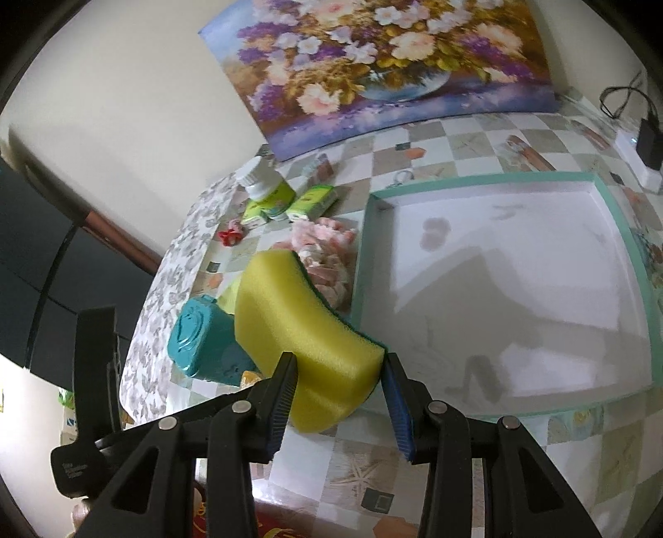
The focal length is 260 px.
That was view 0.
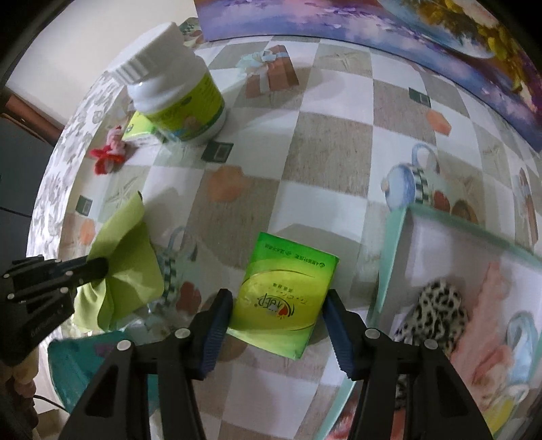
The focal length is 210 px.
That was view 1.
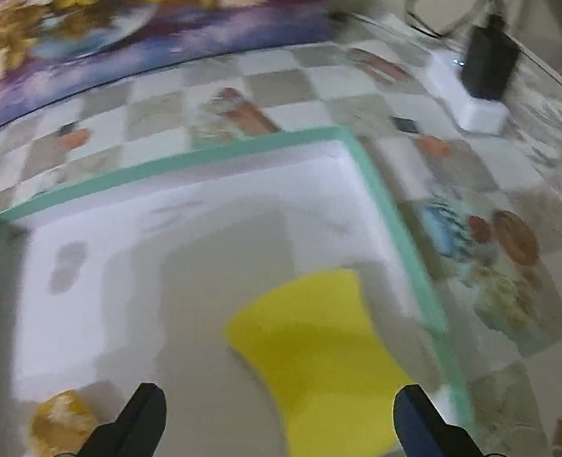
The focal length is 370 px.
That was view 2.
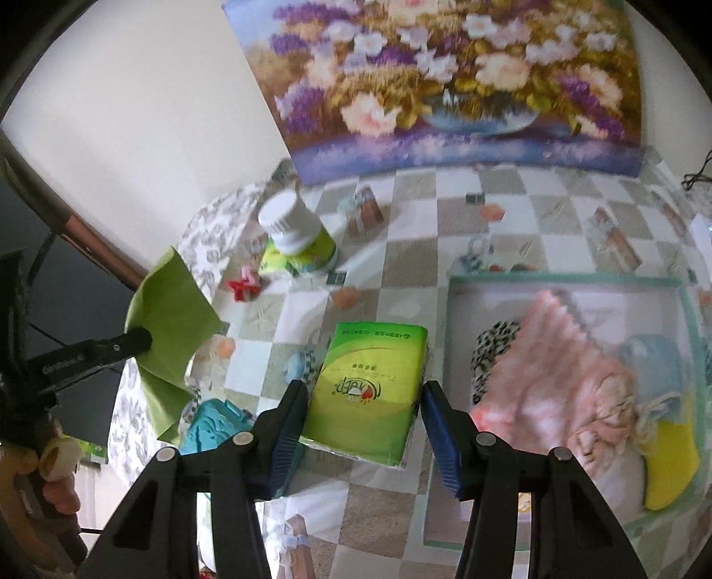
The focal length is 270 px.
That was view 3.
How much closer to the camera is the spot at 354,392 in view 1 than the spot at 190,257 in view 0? 15.9 inches
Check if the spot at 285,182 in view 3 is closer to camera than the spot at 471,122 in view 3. No
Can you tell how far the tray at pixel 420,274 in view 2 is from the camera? Roughly 7.7 inches
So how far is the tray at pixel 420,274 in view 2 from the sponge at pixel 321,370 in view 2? Roughly 3.0 inches
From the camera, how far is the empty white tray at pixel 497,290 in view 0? Roughly 7.7 inches
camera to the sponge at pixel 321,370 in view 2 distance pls Roughly 6.8 inches
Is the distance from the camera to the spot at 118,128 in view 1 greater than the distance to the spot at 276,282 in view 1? Yes
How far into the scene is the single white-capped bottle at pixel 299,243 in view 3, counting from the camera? Roughly 11.0 inches
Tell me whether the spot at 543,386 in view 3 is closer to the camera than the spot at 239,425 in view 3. Yes
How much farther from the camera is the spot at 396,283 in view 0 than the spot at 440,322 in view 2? 2.6 inches
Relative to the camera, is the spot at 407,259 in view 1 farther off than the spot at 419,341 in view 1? Yes
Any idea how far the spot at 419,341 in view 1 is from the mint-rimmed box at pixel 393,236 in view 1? Roughly 2.6 inches
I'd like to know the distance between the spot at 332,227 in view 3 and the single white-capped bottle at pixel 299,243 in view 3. Roughly 4.2 inches
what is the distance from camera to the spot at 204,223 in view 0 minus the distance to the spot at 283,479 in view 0 Roughly 14.3 inches
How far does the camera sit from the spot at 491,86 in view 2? Roughly 11.6 inches
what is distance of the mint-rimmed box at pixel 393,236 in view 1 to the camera Roughly 4.0 inches
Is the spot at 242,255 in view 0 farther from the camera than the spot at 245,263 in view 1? Yes
